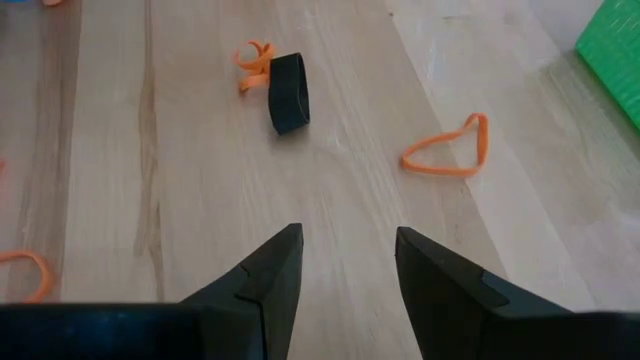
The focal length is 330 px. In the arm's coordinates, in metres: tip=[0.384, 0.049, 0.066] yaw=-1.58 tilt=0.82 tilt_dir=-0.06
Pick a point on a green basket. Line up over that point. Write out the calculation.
Green basket: at (607, 46)
Spot straight below the gripper: (334, 276)
Offset right in the picture ≈ 0.213 m
Offset up in the picture ≈ 0.175 m
Picture right, in the arm's axes = (cos(yaw), sin(yaw)) = (cos(-1.58), sin(-1.58)) = (-0.009, -1.000)
Picture up, in the arm's axes = (-sin(yaw), cos(yaw)) = (1.000, -0.009)
Move = offset right × picture right + offset up × picture up = 0.213 × (-0.009, -1.000) + 0.175 × (1.000, -0.009) = (0.173, -0.215) m
Goal = tip + move = (0.384, 0.049) + (0.173, -0.215) = (0.557, -0.166) m
Length of the move = √(0.173² + (-0.215)²) = 0.276 m
Lined up before the move (within 0.02 m)? 0.276 ≥ 0.02, so no
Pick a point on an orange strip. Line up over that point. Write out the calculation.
Orange strip: at (452, 171)
Spot straight below the gripper: (334, 276)
Offset right in the picture ≈ 0.077 m
Offset up in the picture ≈ 0.069 m
Picture right, in the arm's axes = (cos(yaw), sin(yaw)) = (cos(-1.58), sin(-1.58)) = (-0.009, -1.000)
Picture up, in the arm's axes = (-sin(yaw), cos(yaw)) = (1.000, -0.009)
Move = offset right × picture right + offset up × picture up = 0.077 × (-0.009, -1.000) + 0.069 × (1.000, -0.009) = (0.068, -0.078) m
Goal = tip + move = (0.384, 0.049) + (0.068, -0.078) = (0.452, -0.029) m
Length of the move = √(0.068² + (-0.078)²) = 0.103 m
Lined up before the move (within 0.02 m)? 0.103 ≥ 0.02, so no
